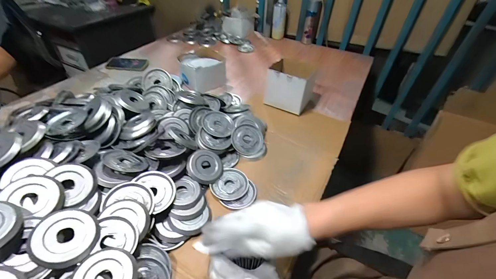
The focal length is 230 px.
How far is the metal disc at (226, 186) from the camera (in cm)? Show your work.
Edge pixels: (209, 185), (248, 185)
Real span ≈ 8.7 cm
Span in pixels = 248 − 209 = 39 px
Depth = focal length × real span ÷ span in pixels = 230 × 8.7 ÷ 39 = 51.3 cm
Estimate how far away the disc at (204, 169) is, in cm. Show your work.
Edge pixels: (186, 167), (223, 167)
Real span ≈ 8.5 cm
Span in pixels = 223 − 186 = 37 px
Depth = focal length × real span ÷ span in pixels = 230 × 8.5 ÷ 37 = 52.8 cm
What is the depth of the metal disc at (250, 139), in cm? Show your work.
Edge pixels: (231, 141), (264, 141)
Real span ≈ 8.8 cm
Span in pixels = 264 − 231 = 33 px
Depth = focal length × real span ÷ span in pixels = 230 × 8.8 ÷ 33 = 61.3 cm
